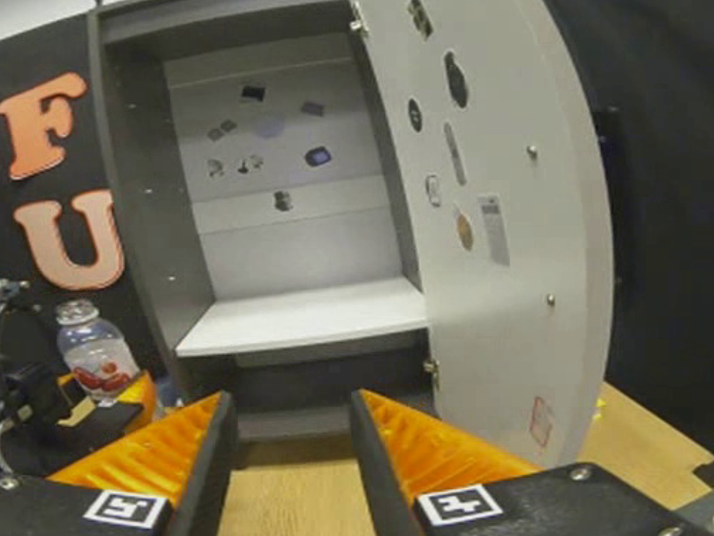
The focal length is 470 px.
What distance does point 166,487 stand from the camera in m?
0.09

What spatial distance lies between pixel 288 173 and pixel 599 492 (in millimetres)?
925

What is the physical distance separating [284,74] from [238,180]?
11.20 inches

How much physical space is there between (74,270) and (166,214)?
1.889 ft

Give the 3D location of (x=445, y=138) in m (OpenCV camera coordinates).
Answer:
(0.085, -0.133, 0.395)

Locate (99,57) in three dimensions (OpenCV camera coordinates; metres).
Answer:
(-0.360, -0.339, 0.500)

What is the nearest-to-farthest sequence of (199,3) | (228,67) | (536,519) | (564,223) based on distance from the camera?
(536,519) → (564,223) → (199,3) → (228,67)

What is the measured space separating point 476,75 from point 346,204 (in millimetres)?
699

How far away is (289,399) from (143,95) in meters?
0.73

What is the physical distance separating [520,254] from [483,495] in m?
0.24

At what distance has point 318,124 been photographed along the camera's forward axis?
3.024ft

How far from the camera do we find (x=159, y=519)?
2.90 inches

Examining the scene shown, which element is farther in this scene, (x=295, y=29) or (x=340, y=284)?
(x=340, y=284)

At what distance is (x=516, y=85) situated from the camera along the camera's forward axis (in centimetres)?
23.6

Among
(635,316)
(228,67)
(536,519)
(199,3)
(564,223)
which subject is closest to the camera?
(536,519)

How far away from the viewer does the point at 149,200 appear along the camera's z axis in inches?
26.31

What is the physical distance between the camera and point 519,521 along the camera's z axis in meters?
0.07

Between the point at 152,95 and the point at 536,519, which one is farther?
the point at 152,95

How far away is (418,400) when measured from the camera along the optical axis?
817mm

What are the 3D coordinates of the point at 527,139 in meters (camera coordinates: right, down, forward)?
(0.105, -0.083, 0.246)

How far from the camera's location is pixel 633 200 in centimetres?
114.4

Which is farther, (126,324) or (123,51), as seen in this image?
(126,324)

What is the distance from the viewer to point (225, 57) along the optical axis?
2.770ft
